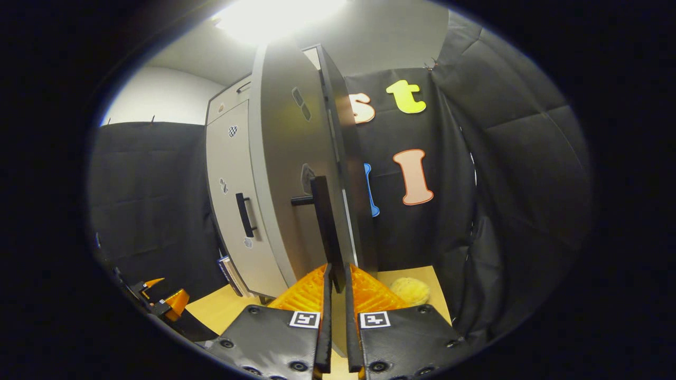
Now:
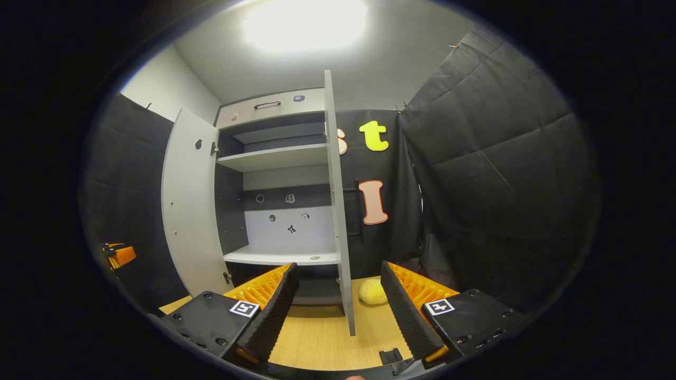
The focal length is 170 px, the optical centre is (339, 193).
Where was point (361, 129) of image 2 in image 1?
[388, 90]
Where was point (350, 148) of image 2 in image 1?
[379, 113]
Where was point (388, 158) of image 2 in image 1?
[428, 121]
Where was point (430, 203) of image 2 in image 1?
[484, 177]
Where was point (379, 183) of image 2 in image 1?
[420, 153]
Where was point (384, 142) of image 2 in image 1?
[420, 102]
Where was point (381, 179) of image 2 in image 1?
[422, 147]
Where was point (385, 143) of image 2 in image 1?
[422, 104]
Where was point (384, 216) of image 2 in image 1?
[429, 194]
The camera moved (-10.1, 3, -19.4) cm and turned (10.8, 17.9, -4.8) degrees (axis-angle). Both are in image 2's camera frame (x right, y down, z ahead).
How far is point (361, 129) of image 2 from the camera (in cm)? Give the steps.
Match in image 1: (388, 90)
Lens distortion: too large to triangulate
Depth by eye ≈ 120.6 cm
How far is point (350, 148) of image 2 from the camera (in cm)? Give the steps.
Match in image 1: (379, 113)
Lens distortion: too large to triangulate
Depth by eye ≈ 118.4 cm
